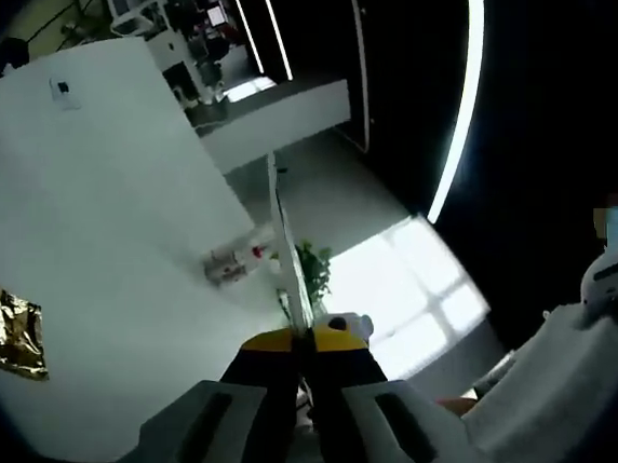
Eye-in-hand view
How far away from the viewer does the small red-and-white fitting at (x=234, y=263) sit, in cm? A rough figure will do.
48 cm

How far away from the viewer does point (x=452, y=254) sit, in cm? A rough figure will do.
265 cm

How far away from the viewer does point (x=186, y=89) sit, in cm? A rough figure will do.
181 cm

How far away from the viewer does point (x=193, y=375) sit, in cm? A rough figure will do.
25 cm

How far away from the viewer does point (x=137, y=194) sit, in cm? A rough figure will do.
32 cm

